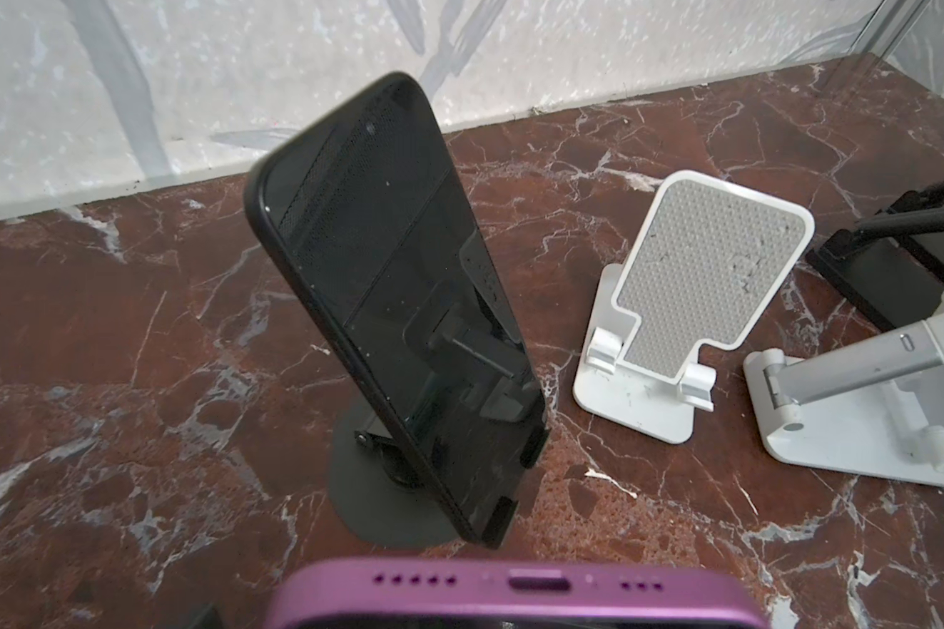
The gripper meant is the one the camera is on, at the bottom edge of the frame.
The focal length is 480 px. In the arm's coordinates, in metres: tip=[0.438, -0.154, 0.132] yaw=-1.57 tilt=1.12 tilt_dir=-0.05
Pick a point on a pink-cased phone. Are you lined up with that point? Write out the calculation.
Pink-cased phone: at (337, 587)
Going straight down, the gripper lands at: (460, 625)
Gap right in the picture ≈ -0.020 m
Gap up in the picture ≈ -0.003 m
Picture right, in the arm's axes = (cos(yaw), sin(yaw)) = (cos(-1.57), sin(-1.57)) = (0.001, -1.000)
Picture up, in the arm's axes = (-sin(yaw), cos(yaw)) = (1.000, 0.001)
Move = gap right * picture right + gap up * picture up = -0.020 * (0.001, -1.000) + (-0.003) * (1.000, 0.001) = (-0.003, 0.020) m
Target = tip + move = (0.438, -0.154) + (-0.003, 0.020) = (0.435, -0.134) m
Length of the move = sqrt((-0.003)^2 + 0.020^2) = 0.02022 m
Lined up (within 0.02 m)? 0.02022 >= 0.02, so no
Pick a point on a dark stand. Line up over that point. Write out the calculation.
Dark stand: at (893, 260)
Going straight down, the gripper lands at: (460, 625)
Gap right in the picture ≈ 0.332 m
Gap up in the picture ≈ 0.249 m
Picture right, in the arm's axes = (cos(yaw), sin(yaw)) = (cos(-1.57), sin(-1.57)) = (0.001, -1.000)
Picture up, in the arm's axes = (-sin(yaw), cos(yaw)) = (1.000, 0.001)
Move = gap right * picture right + gap up * picture up = 0.332 * (0.001, -1.000) + 0.249 * (1.000, 0.001) = (0.249, -0.332) m
Target = tip + move = (0.438, -0.154) + (0.249, -0.332) = (0.687, -0.486) m
Length of the move = sqrt(0.249^2 + (-0.332)^2) = 0.415 m
Lined up already (within 0.02 m)? 0.415 >= 0.02, so no
